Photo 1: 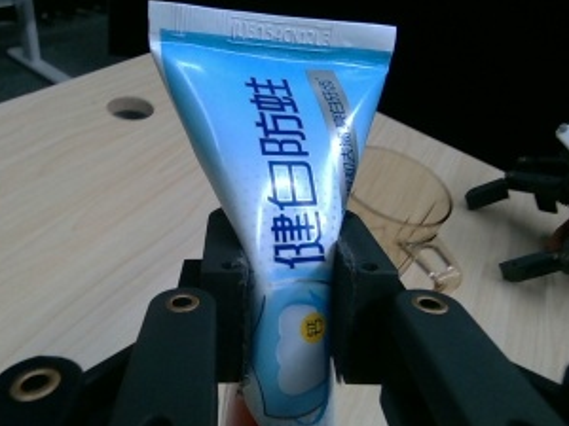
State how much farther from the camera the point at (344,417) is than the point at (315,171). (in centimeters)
Around 16.7 cm, I think.
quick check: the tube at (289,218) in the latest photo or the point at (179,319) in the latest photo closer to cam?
The nearer one is the point at (179,319) in the latest photo.
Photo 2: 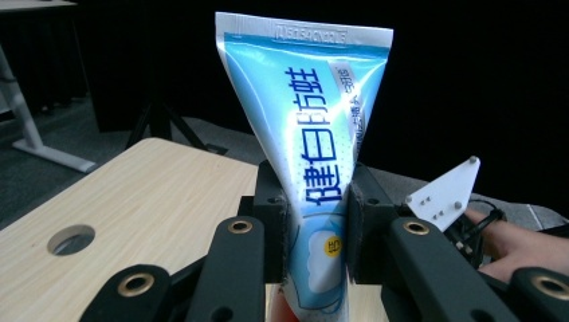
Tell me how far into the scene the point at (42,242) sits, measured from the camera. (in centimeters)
Roughly 35.1 cm.
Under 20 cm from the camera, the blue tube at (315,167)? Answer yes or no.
yes
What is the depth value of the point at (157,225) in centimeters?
39.3 cm from the camera.
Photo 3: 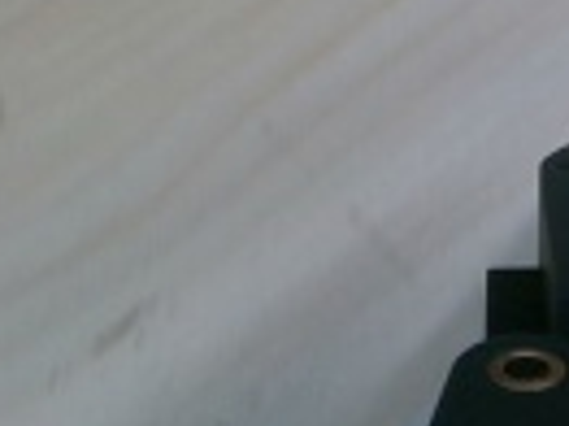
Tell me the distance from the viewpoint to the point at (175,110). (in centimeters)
I'd estimate 19.6 cm.
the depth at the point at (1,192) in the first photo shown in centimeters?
Somewhere near 30.2 cm.
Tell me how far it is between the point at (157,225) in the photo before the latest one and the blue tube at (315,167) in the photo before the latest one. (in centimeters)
I'd say 36.5 cm.
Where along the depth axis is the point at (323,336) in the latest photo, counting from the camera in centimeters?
The camera is 17.2 cm from the point at (323,336) in the latest photo.
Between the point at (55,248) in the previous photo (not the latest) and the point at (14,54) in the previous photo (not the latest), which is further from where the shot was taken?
Farther: the point at (14,54) in the previous photo (not the latest)
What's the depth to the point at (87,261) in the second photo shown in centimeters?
It's about 33.6 cm away.
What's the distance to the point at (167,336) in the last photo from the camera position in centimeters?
The camera is 17.7 cm from the point at (167,336) in the last photo.
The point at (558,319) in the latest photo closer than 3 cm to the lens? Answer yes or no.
no
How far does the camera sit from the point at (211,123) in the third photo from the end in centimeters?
Estimated at 8.7 cm.
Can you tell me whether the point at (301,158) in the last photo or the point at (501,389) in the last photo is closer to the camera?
It's the point at (501,389) in the last photo.
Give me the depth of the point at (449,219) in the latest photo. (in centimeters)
17.6 cm, roughly.
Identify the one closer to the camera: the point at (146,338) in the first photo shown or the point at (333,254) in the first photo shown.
The point at (146,338) in the first photo shown, I think.
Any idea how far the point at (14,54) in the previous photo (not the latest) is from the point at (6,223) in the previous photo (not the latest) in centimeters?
Roughly 105.8 cm.
